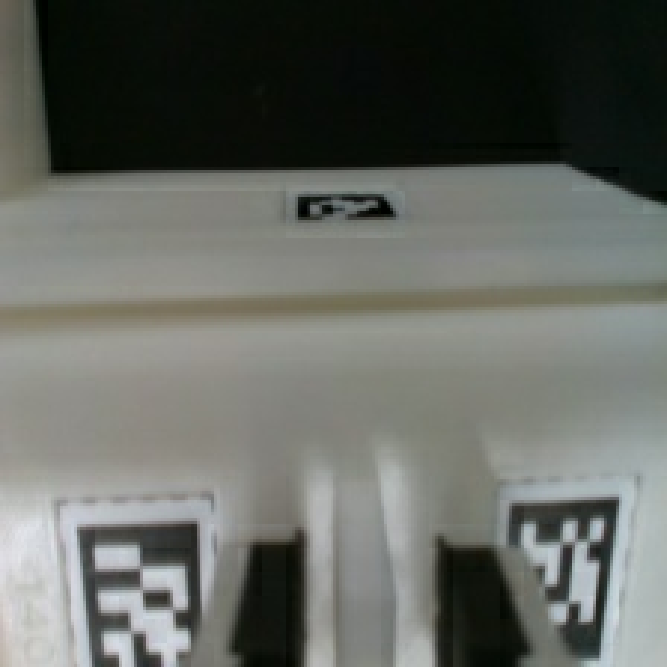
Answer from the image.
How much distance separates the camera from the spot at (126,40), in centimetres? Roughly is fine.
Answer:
Approximately 12 cm.
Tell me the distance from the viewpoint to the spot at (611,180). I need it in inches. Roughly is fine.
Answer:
Approximately 5 in.
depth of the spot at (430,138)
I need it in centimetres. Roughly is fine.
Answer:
Approximately 13 cm.
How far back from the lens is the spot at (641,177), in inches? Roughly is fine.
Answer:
Approximately 5 in.
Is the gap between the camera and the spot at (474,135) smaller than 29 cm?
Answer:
Yes.
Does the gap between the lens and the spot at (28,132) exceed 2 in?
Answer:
Yes.
